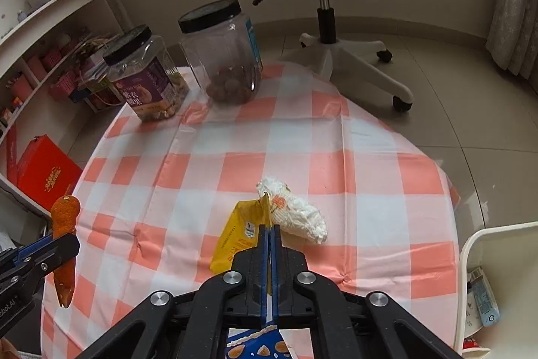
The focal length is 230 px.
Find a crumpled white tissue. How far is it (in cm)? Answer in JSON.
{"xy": [297, 210], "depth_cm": 21.3}
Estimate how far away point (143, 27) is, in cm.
27.6
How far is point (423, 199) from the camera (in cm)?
21.5
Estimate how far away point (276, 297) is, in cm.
7.3
